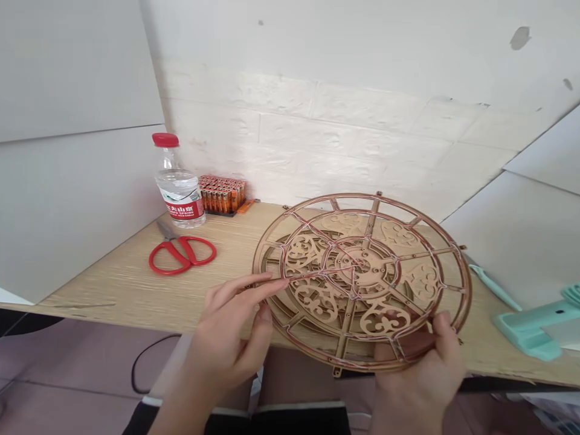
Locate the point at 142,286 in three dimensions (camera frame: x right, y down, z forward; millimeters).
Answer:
(-214, 132, 276)

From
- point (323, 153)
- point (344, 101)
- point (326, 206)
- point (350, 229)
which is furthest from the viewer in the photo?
point (326, 206)

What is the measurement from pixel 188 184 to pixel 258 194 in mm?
221

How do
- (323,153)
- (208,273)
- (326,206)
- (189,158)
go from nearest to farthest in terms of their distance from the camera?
1. (208,273)
2. (323,153)
3. (189,158)
4. (326,206)

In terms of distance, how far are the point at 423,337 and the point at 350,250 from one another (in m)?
0.158

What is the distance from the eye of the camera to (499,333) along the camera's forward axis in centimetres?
27.9

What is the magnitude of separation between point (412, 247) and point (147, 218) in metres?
0.484

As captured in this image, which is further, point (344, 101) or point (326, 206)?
point (326, 206)

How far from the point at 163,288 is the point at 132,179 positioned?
0.273 meters

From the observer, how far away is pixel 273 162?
45.4 cm

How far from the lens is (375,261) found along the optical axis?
239 millimetres

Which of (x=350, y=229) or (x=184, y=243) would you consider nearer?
(x=350, y=229)

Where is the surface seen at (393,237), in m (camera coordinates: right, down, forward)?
(0.136, 0.035, 0.250)

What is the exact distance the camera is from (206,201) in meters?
0.433

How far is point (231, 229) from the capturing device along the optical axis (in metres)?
0.416

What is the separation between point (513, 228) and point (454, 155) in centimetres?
24.1

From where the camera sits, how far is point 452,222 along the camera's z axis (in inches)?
18.00

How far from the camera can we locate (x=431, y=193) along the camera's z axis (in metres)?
0.479

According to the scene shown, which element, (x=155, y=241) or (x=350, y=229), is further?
(x=155, y=241)

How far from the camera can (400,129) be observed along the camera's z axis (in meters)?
0.381

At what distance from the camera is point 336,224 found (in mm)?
257

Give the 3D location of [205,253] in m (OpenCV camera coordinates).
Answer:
(-0.152, 0.086, 0.342)

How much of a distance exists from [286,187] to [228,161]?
0.537ft
